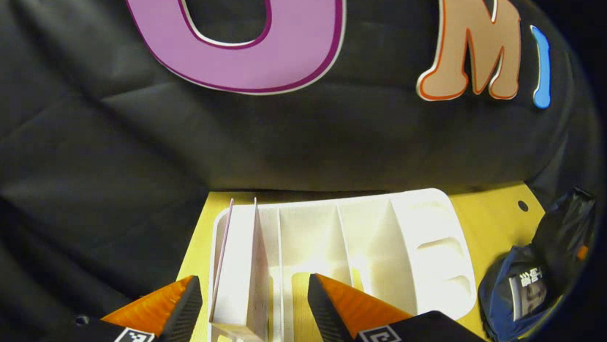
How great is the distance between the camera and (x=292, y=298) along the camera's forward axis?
0.363 metres

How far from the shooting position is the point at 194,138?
35.3 cm

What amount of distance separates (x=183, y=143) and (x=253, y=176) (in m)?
0.151

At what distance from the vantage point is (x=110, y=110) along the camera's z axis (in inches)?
10.89

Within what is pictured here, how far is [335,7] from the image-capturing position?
17.3 cm

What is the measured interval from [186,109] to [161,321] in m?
0.317

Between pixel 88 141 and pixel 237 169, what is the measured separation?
0.990 feet

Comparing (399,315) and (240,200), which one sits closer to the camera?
(399,315)

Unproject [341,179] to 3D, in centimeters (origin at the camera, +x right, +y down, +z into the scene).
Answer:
(7.6, 1.7, 45.7)

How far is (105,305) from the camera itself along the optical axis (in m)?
0.320

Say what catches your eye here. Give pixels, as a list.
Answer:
- thin pale book (241, 274)
- white plastic bookshelf (409, 238)

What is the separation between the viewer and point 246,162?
0.412 m

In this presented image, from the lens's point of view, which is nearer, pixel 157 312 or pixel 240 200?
pixel 157 312

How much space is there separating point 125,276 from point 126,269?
0.024m

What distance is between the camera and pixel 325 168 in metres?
0.430

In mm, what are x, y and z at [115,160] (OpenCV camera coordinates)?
(-345, -25, 331)

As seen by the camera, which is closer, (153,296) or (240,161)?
(153,296)

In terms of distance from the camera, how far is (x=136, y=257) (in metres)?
0.421
